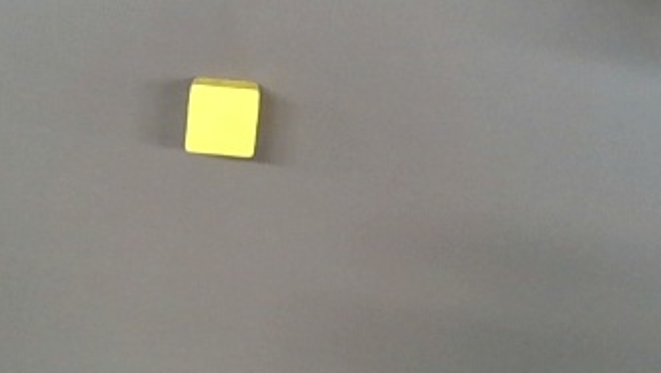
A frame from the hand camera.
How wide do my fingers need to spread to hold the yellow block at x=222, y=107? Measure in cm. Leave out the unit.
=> 5
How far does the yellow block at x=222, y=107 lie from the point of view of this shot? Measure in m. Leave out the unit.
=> 0.55
